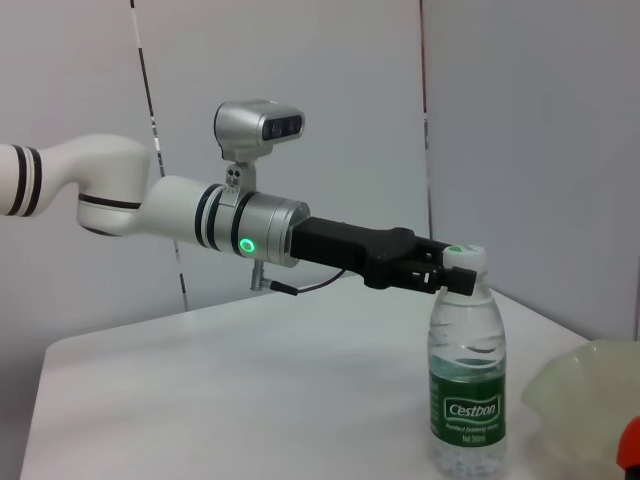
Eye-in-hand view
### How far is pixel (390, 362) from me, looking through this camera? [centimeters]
66.9

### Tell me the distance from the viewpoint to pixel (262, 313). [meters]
0.828

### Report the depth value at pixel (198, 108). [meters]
0.835

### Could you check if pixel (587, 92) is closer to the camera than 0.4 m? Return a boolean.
false

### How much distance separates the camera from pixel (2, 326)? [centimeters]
81.5

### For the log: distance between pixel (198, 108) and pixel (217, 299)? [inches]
11.1

